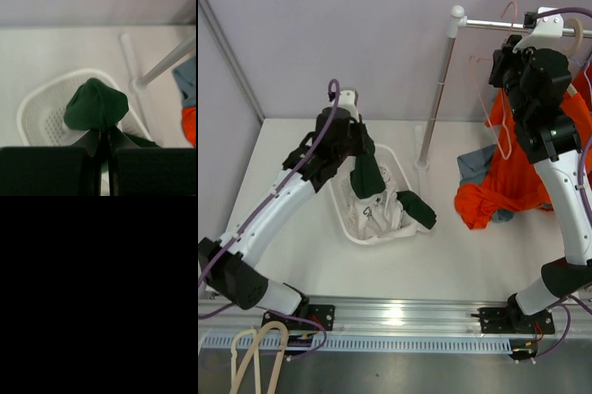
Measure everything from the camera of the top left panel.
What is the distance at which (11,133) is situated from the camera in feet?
1.341

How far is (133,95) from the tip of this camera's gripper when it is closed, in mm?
340

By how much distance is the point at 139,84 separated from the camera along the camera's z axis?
449 millimetres

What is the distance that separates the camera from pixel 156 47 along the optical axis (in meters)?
0.542

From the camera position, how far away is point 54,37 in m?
0.508

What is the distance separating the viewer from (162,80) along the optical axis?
505 mm

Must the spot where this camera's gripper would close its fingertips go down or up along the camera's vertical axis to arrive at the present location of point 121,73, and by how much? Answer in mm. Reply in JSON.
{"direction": "up", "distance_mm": 94}

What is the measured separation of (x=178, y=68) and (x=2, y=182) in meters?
0.576

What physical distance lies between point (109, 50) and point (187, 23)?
35.4cm

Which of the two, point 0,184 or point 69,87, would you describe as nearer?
point 0,184

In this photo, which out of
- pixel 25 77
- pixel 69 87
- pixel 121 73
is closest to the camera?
pixel 69 87

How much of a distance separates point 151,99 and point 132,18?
0.960 ft

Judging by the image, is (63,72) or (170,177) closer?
(170,177)

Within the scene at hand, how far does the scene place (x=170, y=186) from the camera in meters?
0.029

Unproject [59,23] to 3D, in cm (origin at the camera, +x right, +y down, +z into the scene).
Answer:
(-12.5, -24.1, 52.6)

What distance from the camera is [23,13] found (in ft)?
1.547

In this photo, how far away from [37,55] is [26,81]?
0.087m

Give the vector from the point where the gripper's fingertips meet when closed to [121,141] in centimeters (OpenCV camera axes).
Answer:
(0.6, 0.4, -6.3)

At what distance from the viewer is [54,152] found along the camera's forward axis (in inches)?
1.34

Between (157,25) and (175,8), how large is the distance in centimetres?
7.7

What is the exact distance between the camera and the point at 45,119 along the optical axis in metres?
0.421

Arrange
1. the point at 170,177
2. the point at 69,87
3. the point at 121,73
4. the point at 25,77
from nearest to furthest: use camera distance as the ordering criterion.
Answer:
the point at 170,177 → the point at 69,87 → the point at 25,77 → the point at 121,73

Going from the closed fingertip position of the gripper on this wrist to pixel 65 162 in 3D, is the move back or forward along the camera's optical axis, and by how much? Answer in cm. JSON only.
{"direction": "back", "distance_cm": 11.6}

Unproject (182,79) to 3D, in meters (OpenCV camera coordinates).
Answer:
(0.278, -0.060, 0.508)

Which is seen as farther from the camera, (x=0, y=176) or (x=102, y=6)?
(x=102, y=6)

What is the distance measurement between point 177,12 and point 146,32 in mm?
132

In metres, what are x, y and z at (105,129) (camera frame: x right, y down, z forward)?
(0.005, 0.021, 0.105)
